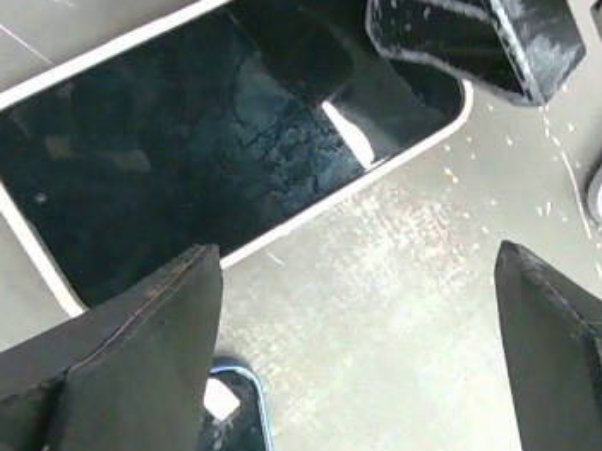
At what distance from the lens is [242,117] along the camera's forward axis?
209 mm

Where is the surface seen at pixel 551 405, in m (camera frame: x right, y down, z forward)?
(0.040, 0.029, 0.107)

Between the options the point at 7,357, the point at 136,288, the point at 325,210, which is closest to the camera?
the point at 7,357

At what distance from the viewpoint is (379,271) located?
24.2cm

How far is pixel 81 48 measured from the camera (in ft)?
0.669

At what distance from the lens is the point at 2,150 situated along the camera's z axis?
192 mm

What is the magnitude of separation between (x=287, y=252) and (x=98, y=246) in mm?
62

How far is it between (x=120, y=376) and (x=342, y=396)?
0.162 metres

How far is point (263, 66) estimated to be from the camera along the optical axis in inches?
8.22

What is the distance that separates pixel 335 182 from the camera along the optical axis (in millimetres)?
221

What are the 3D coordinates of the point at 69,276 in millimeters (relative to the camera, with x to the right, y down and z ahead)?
(-67, 15, 203)

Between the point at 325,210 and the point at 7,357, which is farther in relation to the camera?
the point at 325,210

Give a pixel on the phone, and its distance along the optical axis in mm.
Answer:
[189, 150], 206 mm

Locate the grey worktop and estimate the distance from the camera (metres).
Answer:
(378, 364), 0.247 metres

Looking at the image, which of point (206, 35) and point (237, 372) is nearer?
point (206, 35)

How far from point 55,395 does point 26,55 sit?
0.501ft

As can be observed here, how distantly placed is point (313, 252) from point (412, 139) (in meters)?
0.052

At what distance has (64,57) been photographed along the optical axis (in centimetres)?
20.3

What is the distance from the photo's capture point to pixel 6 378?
0.080 metres
